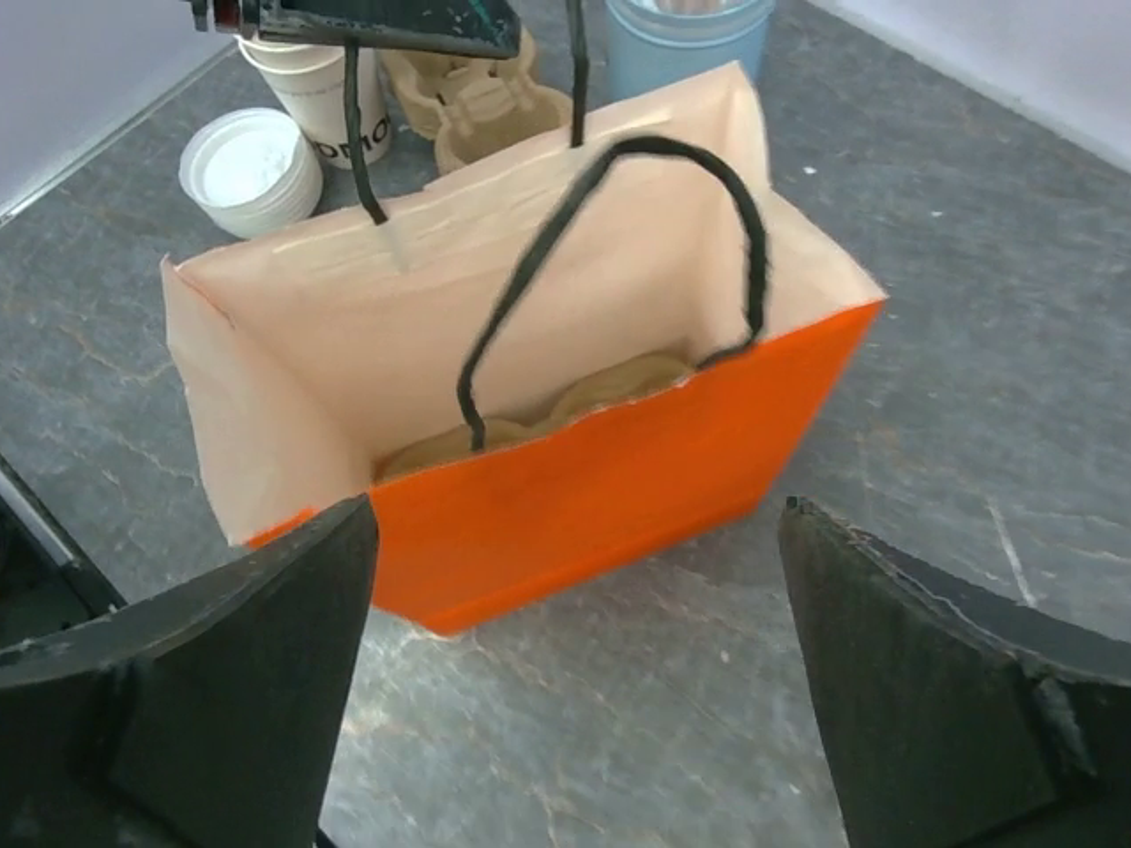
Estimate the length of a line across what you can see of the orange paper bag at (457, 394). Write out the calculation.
Real size ~ 21.6 cm
Edges: (205, 483), (849, 257)
Size in the image = sqrt((849 - 205)**2 + (483 - 257)**2) = 683 px
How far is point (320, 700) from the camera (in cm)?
11.7
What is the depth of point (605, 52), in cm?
63.8
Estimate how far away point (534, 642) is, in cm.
46.1
